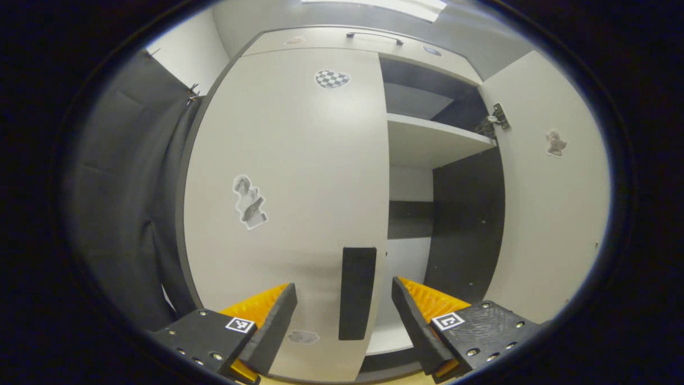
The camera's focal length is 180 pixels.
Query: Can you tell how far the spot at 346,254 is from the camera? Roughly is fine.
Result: Approximately 6 inches.
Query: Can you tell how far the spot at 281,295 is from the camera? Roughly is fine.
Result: Approximately 4 inches.
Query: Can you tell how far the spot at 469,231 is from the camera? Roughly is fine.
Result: Approximately 13 inches.
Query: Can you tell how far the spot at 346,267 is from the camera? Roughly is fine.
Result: Approximately 6 inches.
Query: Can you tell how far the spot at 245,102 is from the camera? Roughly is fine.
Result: Approximately 7 inches.
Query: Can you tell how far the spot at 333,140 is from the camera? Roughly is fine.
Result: Approximately 8 inches.
